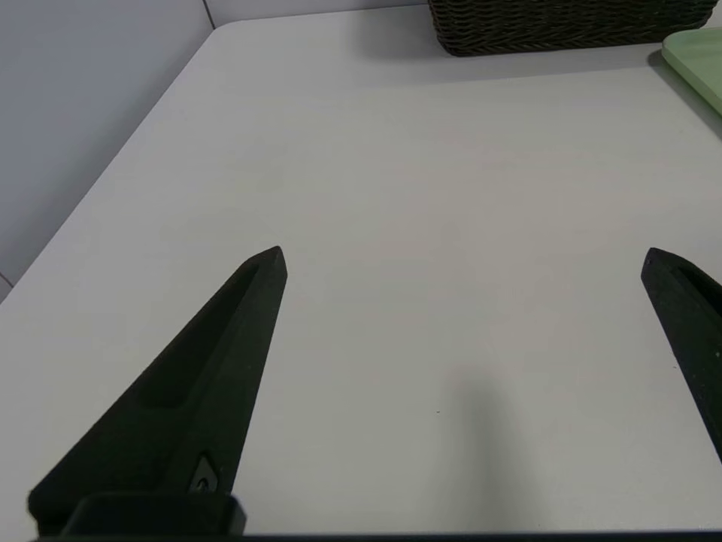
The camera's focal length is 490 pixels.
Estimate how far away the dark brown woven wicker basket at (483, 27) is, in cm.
42.5
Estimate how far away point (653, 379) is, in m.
0.197
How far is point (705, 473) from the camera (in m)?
0.170
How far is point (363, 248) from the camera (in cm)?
26.8
